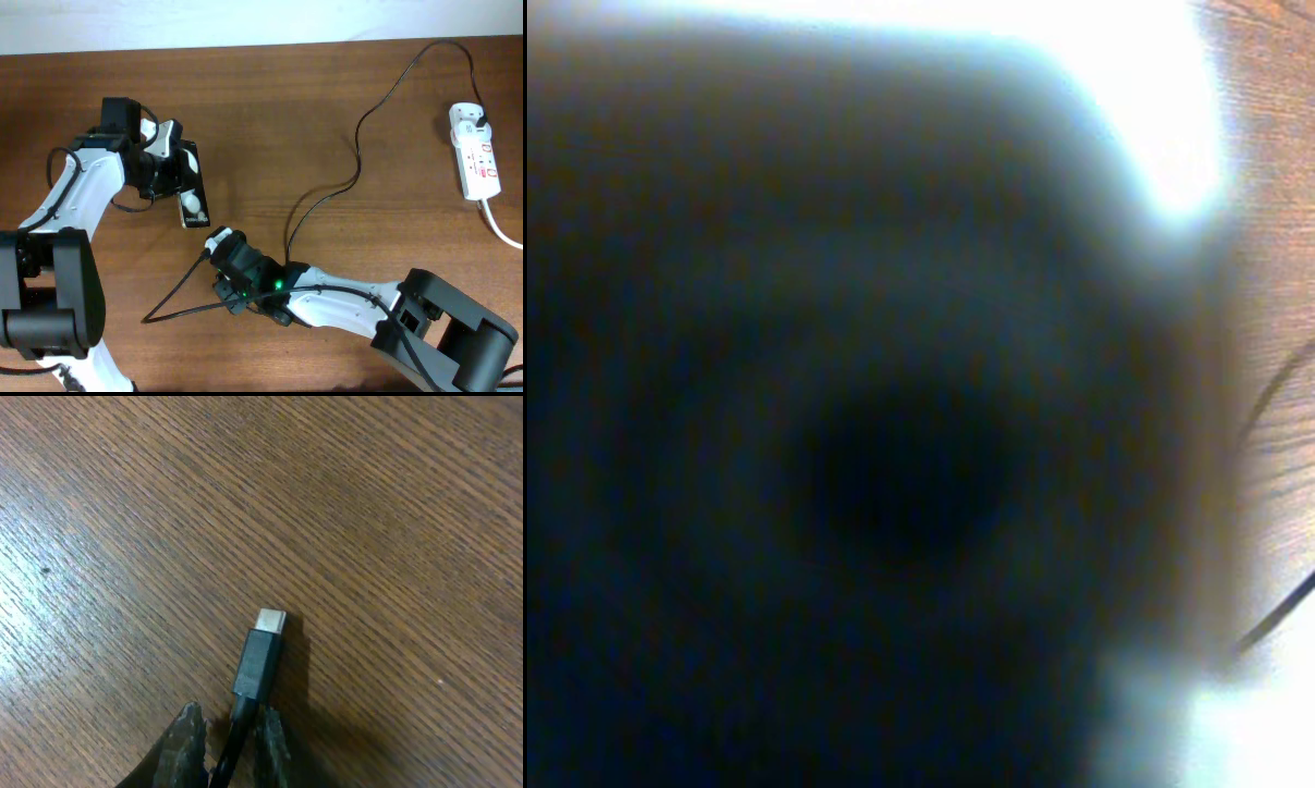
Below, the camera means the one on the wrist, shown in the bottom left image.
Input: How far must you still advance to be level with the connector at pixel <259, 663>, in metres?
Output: 0.006
